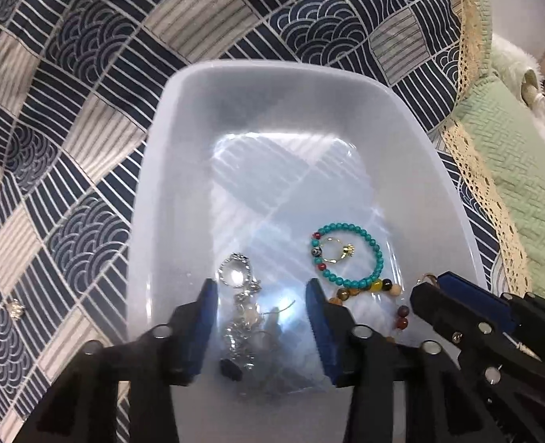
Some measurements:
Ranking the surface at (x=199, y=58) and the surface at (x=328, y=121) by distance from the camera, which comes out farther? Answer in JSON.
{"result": "surface at (x=328, y=121)"}

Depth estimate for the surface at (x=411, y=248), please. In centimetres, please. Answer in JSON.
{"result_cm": 18.4}

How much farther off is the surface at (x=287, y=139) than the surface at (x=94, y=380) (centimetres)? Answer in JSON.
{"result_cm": 18.8}

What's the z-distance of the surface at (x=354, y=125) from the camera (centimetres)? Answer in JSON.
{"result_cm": 23.4}

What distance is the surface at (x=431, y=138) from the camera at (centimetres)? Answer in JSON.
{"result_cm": 25.4}

